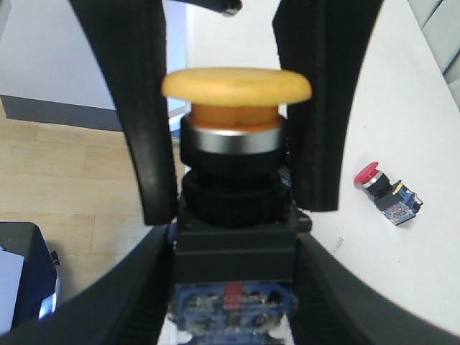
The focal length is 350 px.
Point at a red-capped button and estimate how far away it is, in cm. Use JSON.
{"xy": [369, 172], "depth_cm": 44.7}
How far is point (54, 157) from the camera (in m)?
1.185
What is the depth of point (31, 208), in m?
1.092
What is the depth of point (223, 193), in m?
0.090
